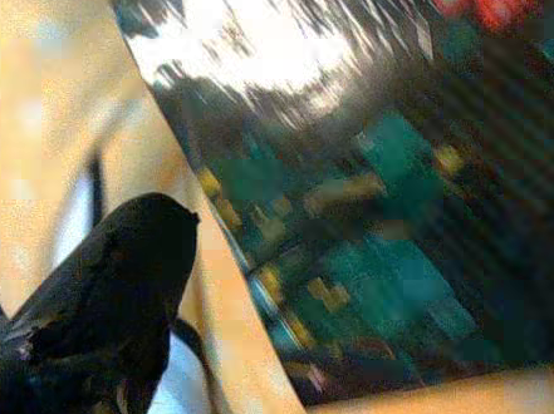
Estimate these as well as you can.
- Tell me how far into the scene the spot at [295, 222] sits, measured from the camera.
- roughly 13.8 centimeters
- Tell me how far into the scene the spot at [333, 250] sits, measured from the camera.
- roughly 13.2 centimeters
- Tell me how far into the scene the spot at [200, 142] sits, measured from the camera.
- roughly 15.3 centimeters
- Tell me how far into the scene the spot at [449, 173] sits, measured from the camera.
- roughly 10.8 centimeters
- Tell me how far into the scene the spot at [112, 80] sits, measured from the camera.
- roughly 17.6 centimeters
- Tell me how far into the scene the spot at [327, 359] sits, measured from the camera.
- roughly 14.2 centimeters
